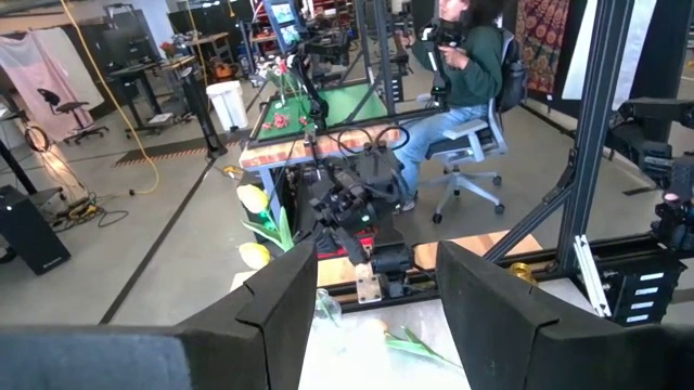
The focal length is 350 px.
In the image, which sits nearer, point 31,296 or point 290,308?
point 290,308

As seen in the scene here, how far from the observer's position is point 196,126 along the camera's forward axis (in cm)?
541.8

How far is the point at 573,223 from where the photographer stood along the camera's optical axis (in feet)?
2.22

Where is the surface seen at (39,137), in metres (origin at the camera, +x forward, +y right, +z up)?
(3.587, -3.198, 0.630)

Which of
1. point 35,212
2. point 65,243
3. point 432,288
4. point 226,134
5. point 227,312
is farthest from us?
point 226,134

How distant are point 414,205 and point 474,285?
266.9 cm

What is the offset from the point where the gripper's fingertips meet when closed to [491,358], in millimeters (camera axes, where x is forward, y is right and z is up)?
(-35, 20, -15)

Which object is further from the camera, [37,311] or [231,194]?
[231,194]

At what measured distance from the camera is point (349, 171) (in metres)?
0.56

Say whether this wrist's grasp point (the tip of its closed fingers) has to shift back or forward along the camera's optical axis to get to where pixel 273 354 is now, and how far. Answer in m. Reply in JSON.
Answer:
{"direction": "back", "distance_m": 0.046}

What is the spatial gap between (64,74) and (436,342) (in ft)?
22.64

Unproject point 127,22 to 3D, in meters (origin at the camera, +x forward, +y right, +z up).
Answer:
(5.016, -3.204, 2.541)

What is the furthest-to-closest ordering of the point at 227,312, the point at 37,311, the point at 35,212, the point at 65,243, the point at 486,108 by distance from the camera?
1. the point at 65,243
2. the point at 35,212
3. the point at 37,311
4. the point at 486,108
5. the point at 227,312

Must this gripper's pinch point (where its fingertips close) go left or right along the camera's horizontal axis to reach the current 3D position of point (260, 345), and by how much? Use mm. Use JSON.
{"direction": "left", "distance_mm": 24}

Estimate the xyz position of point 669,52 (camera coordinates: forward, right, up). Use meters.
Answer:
(2.090, 1.923, 0.874)

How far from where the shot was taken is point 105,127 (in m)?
5.80

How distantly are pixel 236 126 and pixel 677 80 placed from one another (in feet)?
14.63

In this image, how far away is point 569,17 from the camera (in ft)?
9.28

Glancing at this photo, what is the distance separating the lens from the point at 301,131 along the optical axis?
6.052 ft

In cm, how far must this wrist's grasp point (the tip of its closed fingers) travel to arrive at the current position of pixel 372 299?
67.6

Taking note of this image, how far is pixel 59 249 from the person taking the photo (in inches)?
108.60

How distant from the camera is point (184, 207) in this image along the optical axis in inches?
127.96

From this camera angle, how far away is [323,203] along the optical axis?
1.856ft

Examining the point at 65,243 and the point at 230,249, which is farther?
the point at 65,243

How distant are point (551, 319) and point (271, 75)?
2252 millimetres

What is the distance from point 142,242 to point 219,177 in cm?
108.3

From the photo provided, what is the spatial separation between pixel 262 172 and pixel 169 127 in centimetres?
466.1
